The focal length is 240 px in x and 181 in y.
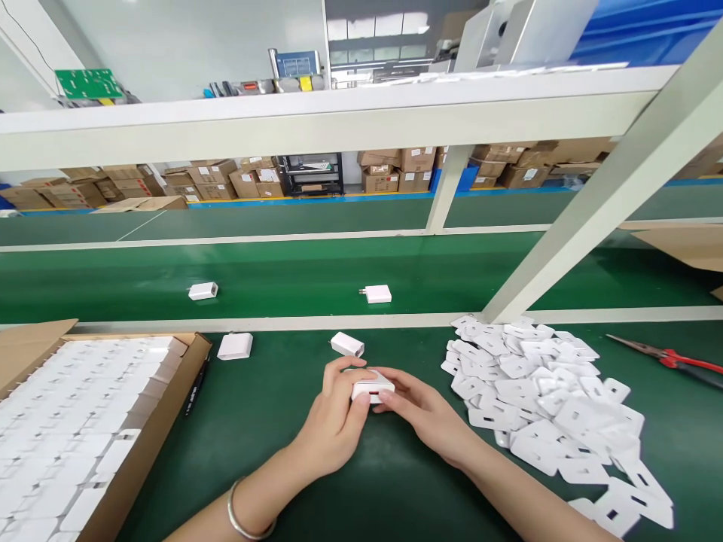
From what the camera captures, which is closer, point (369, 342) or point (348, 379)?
point (348, 379)

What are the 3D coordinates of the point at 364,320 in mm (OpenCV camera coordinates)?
(4, 138, 507)

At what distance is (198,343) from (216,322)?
0.106 metres

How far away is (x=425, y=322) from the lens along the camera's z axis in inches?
19.83

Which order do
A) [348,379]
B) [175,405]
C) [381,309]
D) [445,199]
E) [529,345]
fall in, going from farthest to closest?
[445,199], [381,309], [529,345], [175,405], [348,379]

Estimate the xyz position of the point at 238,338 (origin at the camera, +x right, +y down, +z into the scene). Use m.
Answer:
(-0.237, 0.173, 0.441)

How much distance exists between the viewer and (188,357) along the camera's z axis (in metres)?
0.374

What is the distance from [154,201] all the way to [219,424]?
1.646m

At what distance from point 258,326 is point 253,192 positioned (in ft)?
10.826

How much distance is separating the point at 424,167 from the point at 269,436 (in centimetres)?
310.4

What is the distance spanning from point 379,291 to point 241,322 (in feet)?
1.049

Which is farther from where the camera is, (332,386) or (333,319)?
(333,319)

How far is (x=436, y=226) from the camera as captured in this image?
0.800m

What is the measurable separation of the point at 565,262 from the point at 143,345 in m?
0.690

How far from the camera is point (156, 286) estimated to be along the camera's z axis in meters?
0.593

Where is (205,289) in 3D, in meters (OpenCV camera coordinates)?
(-0.392, 0.061, 0.566)

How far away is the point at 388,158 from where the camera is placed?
2845 mm

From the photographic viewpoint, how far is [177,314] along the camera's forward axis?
56.0cm

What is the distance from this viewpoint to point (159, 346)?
15.31 inches

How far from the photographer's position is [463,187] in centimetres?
310.3

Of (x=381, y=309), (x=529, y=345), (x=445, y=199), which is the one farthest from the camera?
(x=445, y=199)

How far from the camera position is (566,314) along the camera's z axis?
53.4 cm
